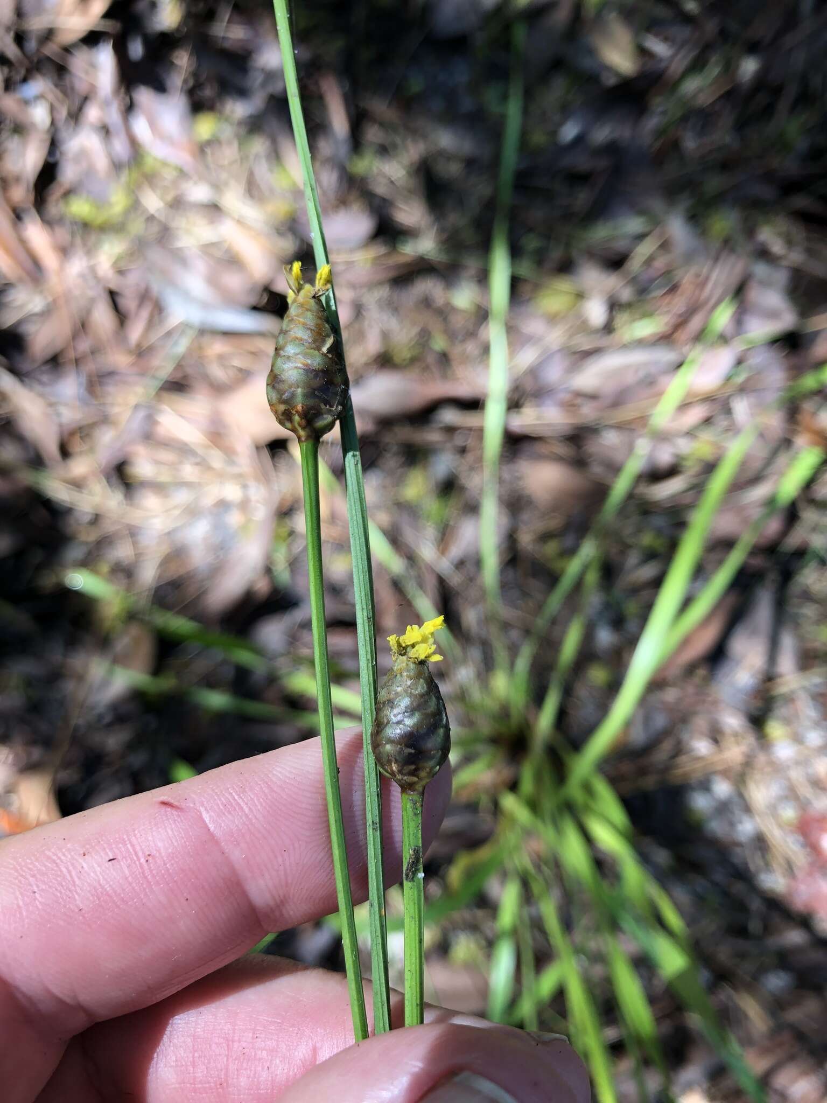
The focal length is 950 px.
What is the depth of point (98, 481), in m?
0.249
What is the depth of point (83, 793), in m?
0.222
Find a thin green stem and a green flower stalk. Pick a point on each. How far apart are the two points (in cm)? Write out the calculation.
Thin green stem: pixel (497, 353), depth ≈ 24.1 cm
Green flower stalk: pixel (316, 415), depth ≈ 12.0 cm
Difference across the image ≈ 4.7 cm
Depth difference = 24.1 - 12.0 = 12.1 cm
Straight-line distance = √(difference across the image² + depth difference²) = √(4.7² + 12.1²) = 13.0 cm
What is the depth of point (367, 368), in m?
0.251
